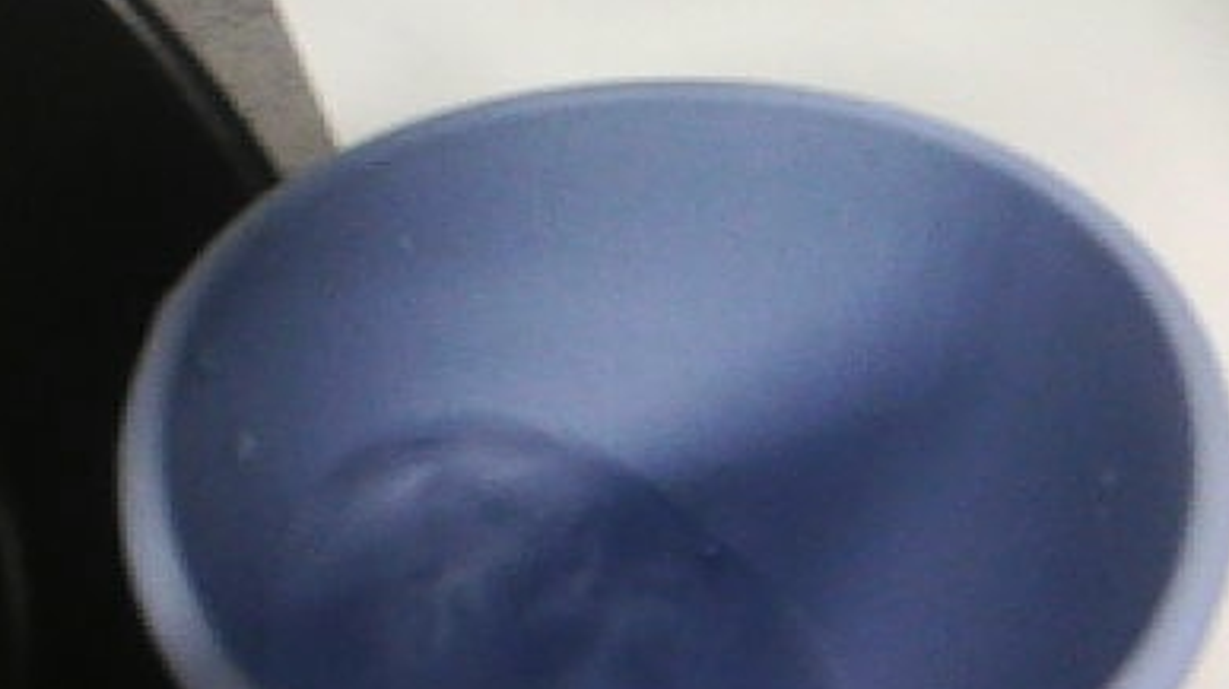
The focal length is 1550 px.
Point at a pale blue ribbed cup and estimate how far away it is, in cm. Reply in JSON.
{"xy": [893, 369], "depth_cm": 15.5}
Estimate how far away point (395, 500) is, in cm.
15.6
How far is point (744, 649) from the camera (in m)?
0.175
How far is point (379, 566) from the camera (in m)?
0.154
